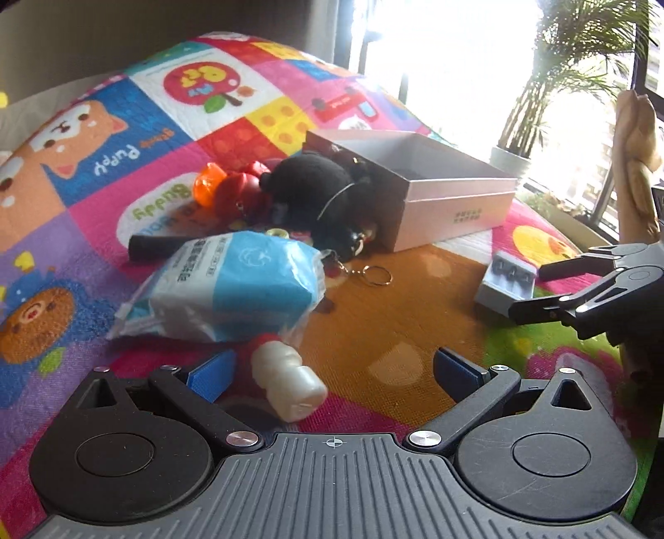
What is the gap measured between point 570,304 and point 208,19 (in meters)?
1.415

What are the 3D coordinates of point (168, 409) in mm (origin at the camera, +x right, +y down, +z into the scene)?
(-50, 41, 79)

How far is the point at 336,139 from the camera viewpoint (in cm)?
40.6

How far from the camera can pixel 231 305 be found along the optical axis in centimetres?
15.3

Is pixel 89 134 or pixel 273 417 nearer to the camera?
pixel 273 417

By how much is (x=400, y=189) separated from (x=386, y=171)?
0.021 metres

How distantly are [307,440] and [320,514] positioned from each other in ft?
0.071

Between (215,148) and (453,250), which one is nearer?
(453,250)

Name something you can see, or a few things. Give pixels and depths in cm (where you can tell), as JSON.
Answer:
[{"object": "blue-white tissue pack", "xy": [232, 285], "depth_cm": 15.5}, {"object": "charger", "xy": [498, 285], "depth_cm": 22.7}, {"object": "small white bottle", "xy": [288, 384], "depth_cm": 13.5}, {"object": "key ring", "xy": [376, 276]}, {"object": "black tube", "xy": [153, 246], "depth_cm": 22.9}, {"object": "black plush toy", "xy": [320, 190], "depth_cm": 24.1}]

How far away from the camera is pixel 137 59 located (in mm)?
774

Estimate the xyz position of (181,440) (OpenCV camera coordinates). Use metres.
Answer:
(-0.034, 0.037, 0.057)

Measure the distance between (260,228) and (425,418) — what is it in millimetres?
184

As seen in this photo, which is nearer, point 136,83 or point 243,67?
point 136,83

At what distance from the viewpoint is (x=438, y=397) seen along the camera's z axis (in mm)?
163

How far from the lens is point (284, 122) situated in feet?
1.486

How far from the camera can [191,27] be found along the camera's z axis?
33.07 inches

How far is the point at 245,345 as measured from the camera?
0.172m

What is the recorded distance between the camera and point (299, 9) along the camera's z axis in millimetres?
632
